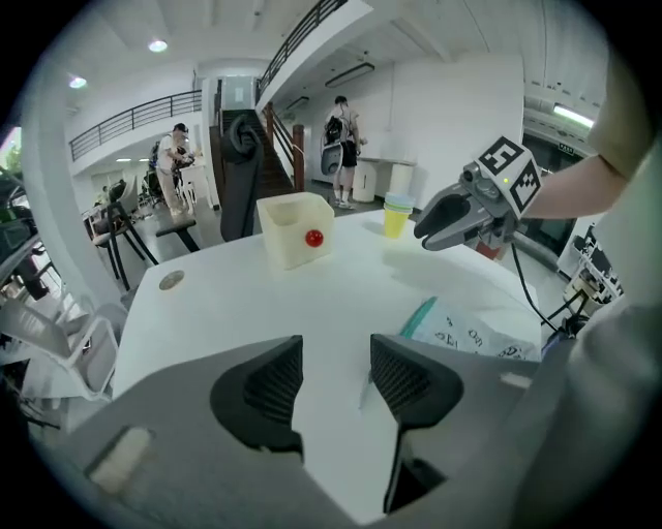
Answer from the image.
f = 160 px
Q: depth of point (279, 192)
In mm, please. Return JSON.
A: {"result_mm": 2829}
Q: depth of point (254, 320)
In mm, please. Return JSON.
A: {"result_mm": 183}
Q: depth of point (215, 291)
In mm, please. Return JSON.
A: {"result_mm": 214}
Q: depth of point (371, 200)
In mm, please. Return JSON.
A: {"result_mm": 2690}
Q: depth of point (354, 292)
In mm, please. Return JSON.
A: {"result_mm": 236}
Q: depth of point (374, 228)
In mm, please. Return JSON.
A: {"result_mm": 447}
